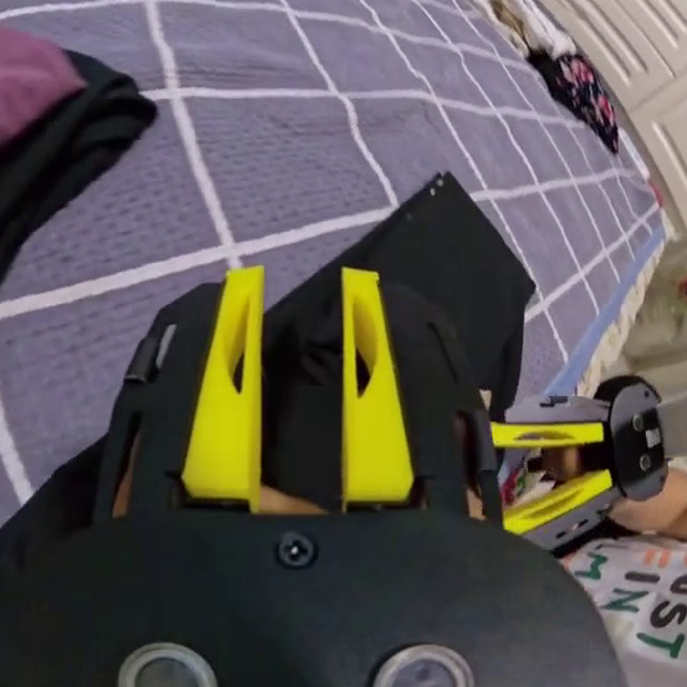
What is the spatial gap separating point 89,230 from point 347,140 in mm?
251

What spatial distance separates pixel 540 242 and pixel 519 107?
13.09 inches

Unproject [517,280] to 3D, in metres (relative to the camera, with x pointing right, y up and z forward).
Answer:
(0.198, 0.064, 0.381)

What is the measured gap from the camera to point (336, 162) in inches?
11.87

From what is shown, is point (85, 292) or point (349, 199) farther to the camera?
point (349, 199)

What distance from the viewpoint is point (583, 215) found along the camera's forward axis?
0.59 m

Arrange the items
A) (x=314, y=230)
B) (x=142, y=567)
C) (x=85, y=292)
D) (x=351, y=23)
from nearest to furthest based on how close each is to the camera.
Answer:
(x=142, y=567) → (x=85, y=292) → (x=314, y=230) → (x=351, y=23)

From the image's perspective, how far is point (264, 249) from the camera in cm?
24.8

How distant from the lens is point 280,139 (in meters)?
0.28

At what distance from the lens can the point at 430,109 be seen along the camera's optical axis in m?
0.40

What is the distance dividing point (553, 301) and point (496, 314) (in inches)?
6.38

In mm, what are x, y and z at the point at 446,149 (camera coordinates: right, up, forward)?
(136, 235, 398)

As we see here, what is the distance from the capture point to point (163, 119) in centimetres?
22.0

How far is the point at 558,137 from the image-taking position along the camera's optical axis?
0.63 metres

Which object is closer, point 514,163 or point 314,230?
point 314,230

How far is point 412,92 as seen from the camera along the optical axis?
0.39 m

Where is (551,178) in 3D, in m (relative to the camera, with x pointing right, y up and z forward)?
(0.386, 0.275, 0.549)

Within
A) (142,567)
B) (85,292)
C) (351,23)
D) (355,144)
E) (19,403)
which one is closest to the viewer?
(142,567)

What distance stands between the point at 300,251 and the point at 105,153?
0.16 meters

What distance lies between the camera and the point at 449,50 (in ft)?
1.60

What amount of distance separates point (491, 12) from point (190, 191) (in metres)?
0.97

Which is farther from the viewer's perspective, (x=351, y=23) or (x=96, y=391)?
(x=351, y=23)

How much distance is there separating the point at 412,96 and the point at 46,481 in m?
0.53
